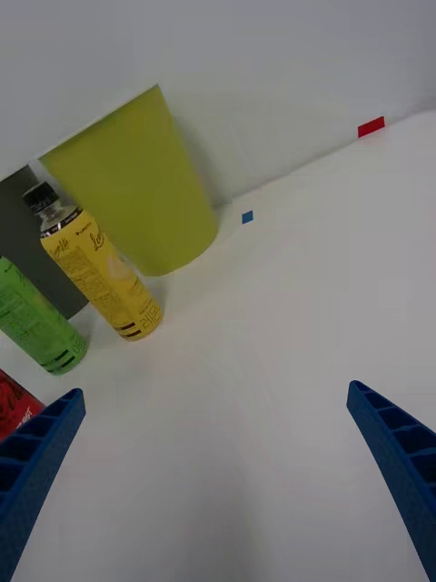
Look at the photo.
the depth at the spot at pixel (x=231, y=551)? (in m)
0.218 meters
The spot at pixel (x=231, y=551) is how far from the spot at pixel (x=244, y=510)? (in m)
0.024 meters
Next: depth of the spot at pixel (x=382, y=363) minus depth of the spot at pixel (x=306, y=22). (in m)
-0.247 meters
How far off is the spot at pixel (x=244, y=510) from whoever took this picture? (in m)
0.233 meters
